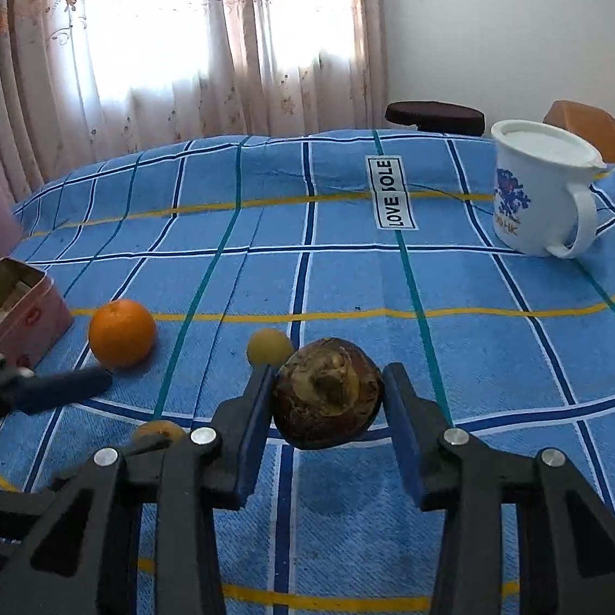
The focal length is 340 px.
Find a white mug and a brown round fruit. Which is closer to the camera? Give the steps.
White mug: pixel (544, 196), depth ≈ 20.7 cm
Brown round fruit: pixel (328, 400), depth ≈ 10.3 cm
Compare the depths: 10.3 < 20.7
Closer: brown round fruit
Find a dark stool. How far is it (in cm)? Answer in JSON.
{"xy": [434, 116], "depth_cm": 164.0}
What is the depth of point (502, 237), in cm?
26.5
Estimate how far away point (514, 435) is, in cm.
13.1
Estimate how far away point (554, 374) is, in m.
0.16
